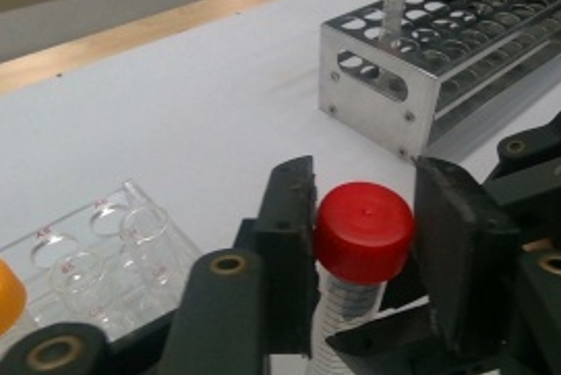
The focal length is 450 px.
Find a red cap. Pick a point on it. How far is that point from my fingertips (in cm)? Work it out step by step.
Where the fingertips would meet: pixel (359, 214), depth ≈ 11.2 cm
Red cap: pixel (363, 235), depth ≈ 9.1 cm
Ahead = object depth - fingertip depth = 9.1 - 11.2 = -2.1 cm
Right of the fingertips ≈ -0.1 cm
Down from the fingertips ≈ 0.3 cm
Total distance = √(ahead² + right² + down²) = √((-2.1)² + (-0.1)² + 0.3²) = 2.1 cm
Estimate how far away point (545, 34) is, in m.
0.366
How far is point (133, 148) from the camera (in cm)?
32.9
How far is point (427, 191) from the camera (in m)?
0.093
